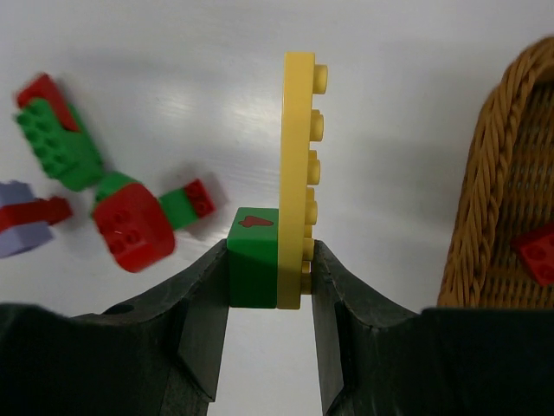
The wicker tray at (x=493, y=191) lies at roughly 20.4 cm from the camera.
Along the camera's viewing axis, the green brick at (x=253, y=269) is 13.2 cm out.
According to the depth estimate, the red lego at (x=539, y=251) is 22.9 cm from the camera.
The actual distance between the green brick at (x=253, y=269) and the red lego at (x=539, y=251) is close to 21.0 cm.
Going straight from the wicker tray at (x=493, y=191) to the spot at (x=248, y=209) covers 15.1 cm.
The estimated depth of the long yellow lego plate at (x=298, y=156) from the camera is 11.5 cm.
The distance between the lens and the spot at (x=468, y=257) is 20.9 cm.
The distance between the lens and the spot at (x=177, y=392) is 7.4 cm.
